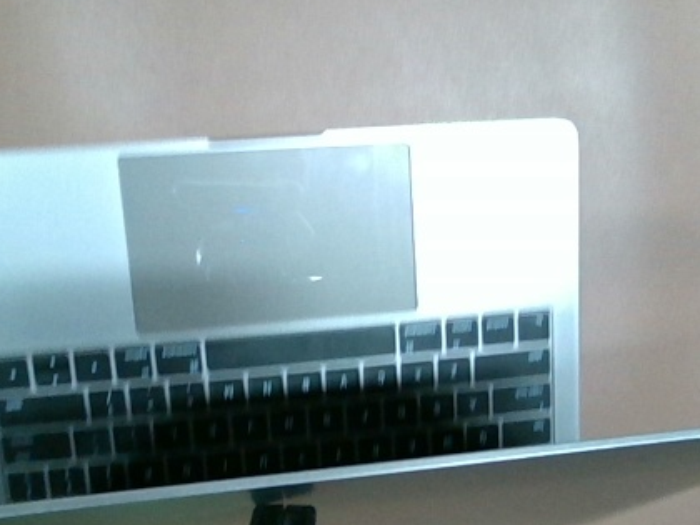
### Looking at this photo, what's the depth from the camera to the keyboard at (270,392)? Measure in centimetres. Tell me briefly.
Estimated at 31.0 cm.

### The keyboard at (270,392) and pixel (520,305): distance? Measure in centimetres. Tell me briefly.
About 13.2 cm, straight-line.

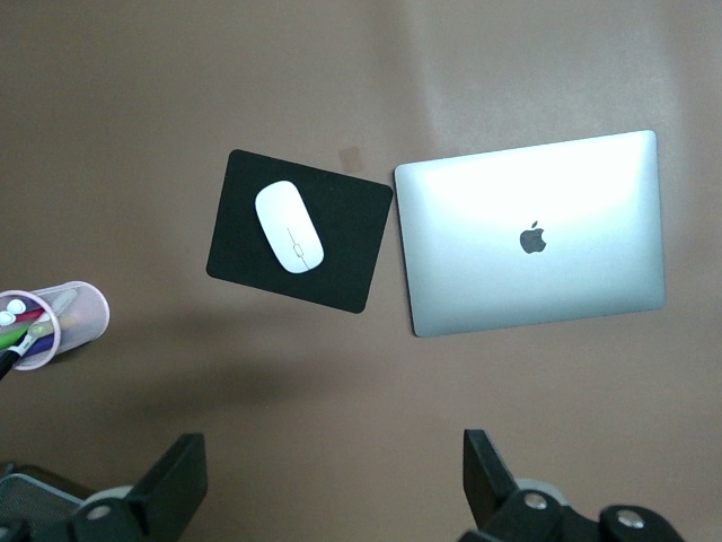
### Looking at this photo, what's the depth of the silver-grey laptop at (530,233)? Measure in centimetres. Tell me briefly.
Estimated at 51.8 cm.

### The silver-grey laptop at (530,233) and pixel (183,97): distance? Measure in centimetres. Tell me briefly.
About 44.9 cm, straight-line.

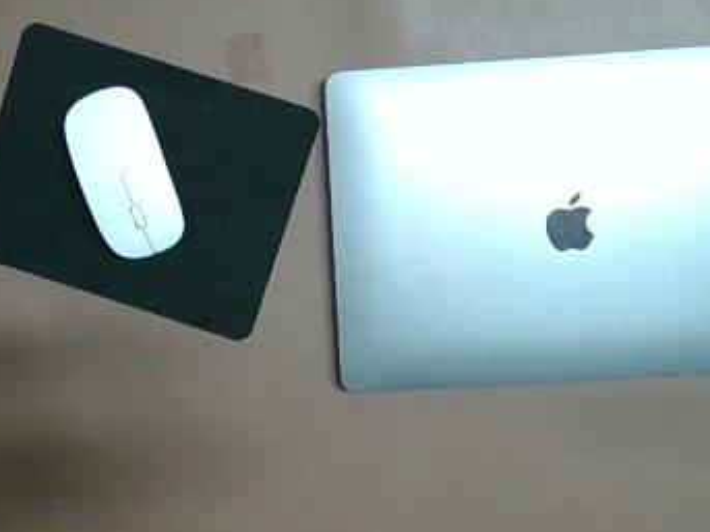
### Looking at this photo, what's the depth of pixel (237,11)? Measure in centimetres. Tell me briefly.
Estimated at 51.9 cm.

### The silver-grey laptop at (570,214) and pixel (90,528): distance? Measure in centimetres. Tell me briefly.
About 39.1 cm, straight-line.

